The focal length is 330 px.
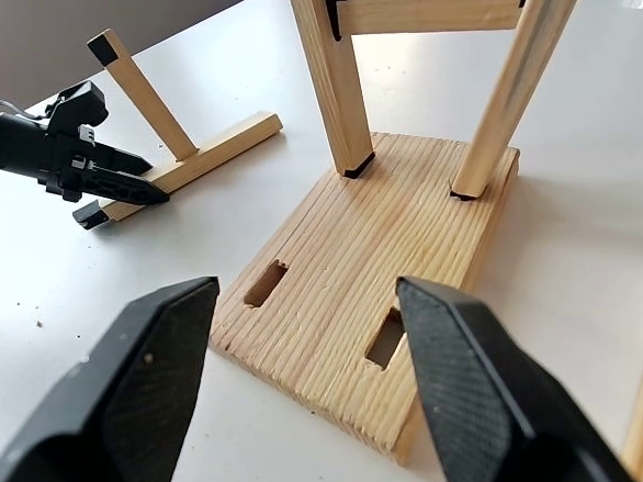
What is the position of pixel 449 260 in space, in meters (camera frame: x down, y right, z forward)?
(0.012, 0.073, 0.191)

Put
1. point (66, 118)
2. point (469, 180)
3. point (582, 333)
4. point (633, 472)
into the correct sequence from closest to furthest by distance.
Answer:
point (633, 472) < point (582, 333) < point (469, 180) < point (66, 118)

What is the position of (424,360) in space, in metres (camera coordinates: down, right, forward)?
(0.031, 0.026, 0.084)

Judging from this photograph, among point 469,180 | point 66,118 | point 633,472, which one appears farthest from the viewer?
point 66,118

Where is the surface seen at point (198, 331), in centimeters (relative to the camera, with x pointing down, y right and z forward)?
(2.4, -3.3, 8.6)

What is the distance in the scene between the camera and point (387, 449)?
0.14 m

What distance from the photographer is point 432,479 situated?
0.14 meters

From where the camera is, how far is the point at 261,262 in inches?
8.79

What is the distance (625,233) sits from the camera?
0.658 ft

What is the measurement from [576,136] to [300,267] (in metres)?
0.24

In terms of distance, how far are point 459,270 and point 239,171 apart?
24.3cm

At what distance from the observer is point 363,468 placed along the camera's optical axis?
150 millimetres

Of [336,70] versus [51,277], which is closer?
[336,70]

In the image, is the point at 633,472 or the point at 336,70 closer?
the point at 633,472

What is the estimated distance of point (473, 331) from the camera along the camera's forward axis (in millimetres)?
66

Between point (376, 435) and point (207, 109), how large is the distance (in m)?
0.46

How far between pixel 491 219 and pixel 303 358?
14.2 cm

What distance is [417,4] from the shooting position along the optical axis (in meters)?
0.19

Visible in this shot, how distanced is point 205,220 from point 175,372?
0.812 ft

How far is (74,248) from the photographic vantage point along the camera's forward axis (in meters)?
0.32

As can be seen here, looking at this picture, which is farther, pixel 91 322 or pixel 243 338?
pixel 91 322

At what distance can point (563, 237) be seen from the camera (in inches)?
8.21

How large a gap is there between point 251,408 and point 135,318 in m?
0.14
